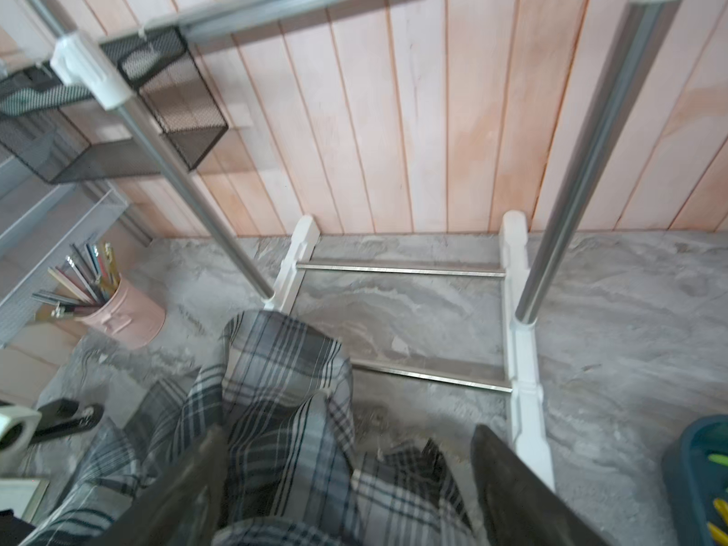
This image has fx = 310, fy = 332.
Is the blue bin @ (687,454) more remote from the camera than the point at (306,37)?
no

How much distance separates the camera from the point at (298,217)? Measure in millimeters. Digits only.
652

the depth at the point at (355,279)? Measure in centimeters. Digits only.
55.7

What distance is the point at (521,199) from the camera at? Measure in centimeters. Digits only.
49.1

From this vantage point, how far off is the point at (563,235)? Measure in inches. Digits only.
10.5

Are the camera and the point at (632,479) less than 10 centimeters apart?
no

